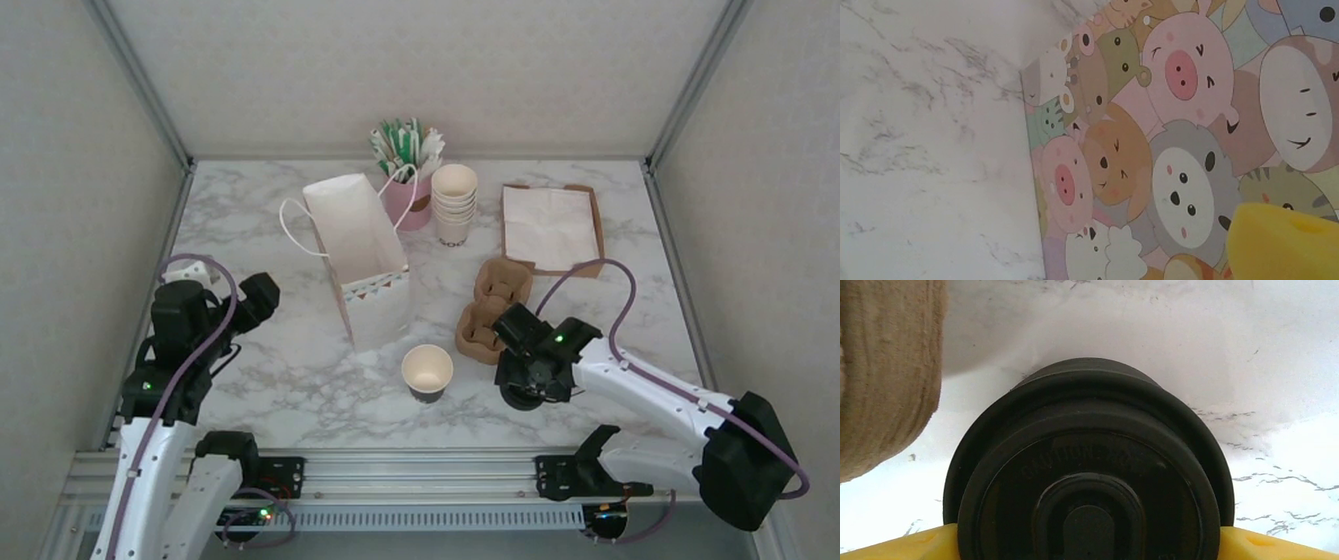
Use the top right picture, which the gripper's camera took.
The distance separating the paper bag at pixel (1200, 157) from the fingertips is one hundred fifty-two millimetres.
